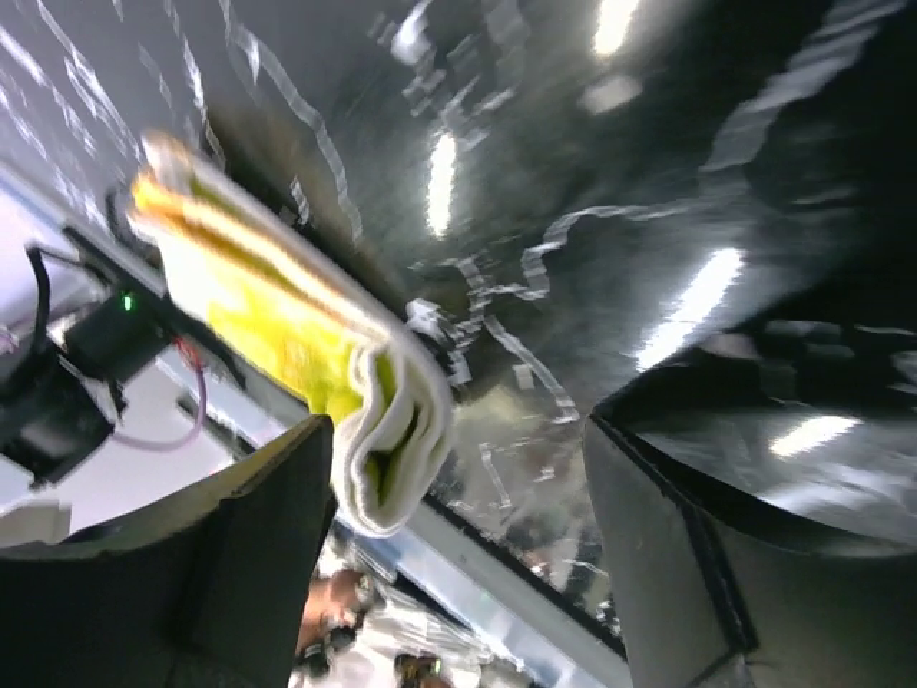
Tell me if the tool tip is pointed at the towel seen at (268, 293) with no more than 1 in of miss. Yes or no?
No
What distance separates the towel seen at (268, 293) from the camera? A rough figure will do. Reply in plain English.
Measured from the camera, the towel seen at (268, 293) is 7 in away.
